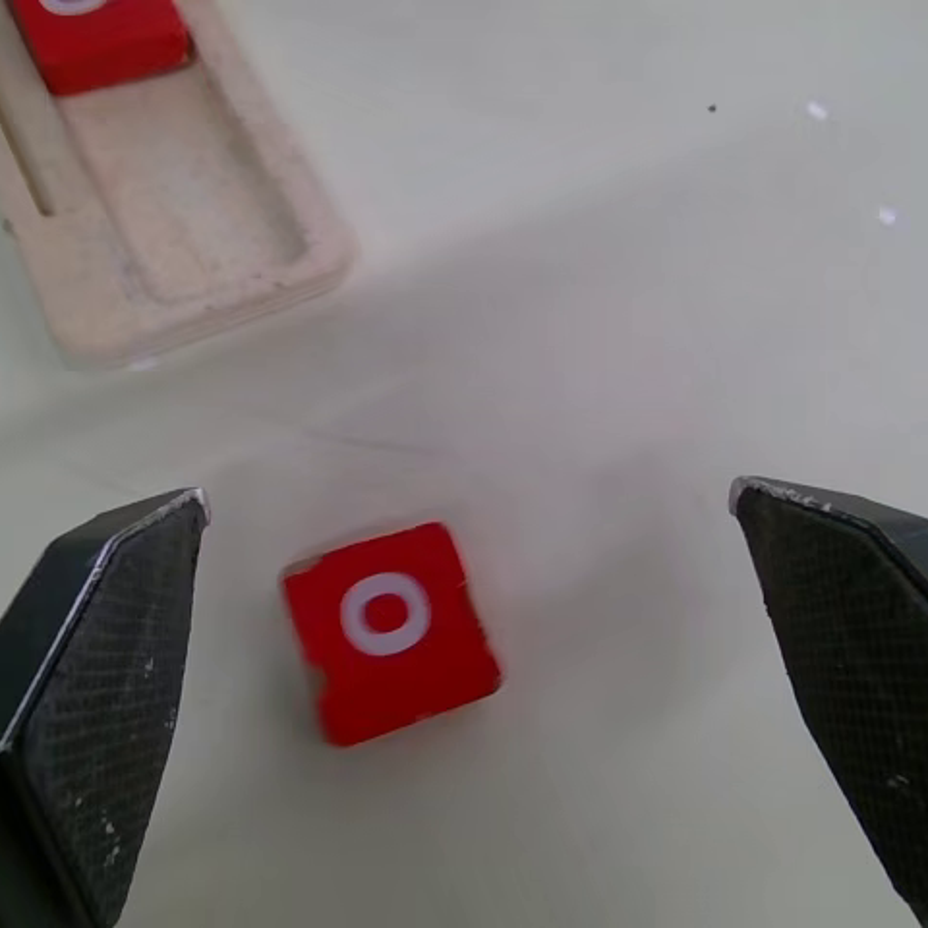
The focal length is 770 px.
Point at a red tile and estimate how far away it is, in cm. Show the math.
Pixel: (97, 37)
Edge pixels: (28, 48), (192, 48)
Size in the image = 192 − 28 = 164 px
True size ≈ 3.4 cm
Distance = focal length × true size ÷ size in the image = 770 × 3.4 ÷ 164 = 16.0 cm
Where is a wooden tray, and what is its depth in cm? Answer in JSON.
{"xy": [165, 213], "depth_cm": 15.8}
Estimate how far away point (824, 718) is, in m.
0.081
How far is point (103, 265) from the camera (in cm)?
15.1
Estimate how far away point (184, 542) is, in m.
0.094
